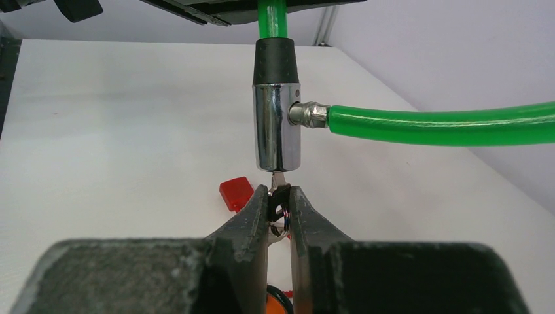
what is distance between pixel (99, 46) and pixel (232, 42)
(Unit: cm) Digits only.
31.6
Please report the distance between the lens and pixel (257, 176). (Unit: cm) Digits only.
36.5
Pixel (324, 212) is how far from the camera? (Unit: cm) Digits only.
34.6
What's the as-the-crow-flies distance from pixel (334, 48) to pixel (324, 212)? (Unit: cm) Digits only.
60.3
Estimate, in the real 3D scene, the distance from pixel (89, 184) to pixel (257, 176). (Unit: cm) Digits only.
18.7
